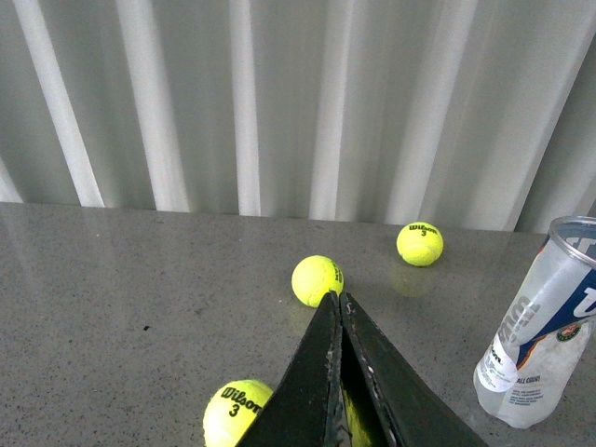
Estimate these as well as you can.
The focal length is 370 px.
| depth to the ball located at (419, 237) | 55.7 centimetres |
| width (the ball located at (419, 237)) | 6.7 centimetres |
